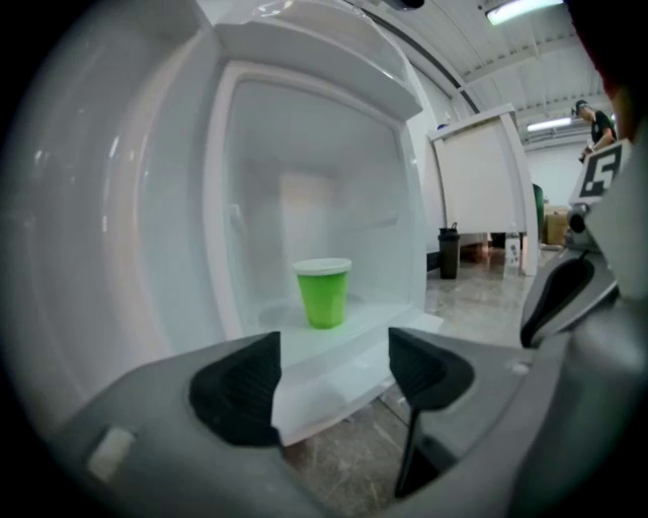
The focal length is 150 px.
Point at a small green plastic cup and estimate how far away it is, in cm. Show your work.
Pixel: (324, 294)
Opposite edges: (301, 293), (346, 293)
Apparent size = 346 - 301 = 45 px
Real size: about 5.1 cm
Distance = focal length * real size / apparent size = 150 * 5.1 / 45 = 17.0 cm
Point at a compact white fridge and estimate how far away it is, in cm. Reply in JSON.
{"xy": [303, 133], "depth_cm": 19.0}
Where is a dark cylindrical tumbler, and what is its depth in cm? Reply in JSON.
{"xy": [451, 251], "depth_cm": 49.4}
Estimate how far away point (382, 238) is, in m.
0.239
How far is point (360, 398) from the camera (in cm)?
10.6
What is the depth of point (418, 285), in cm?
20.7
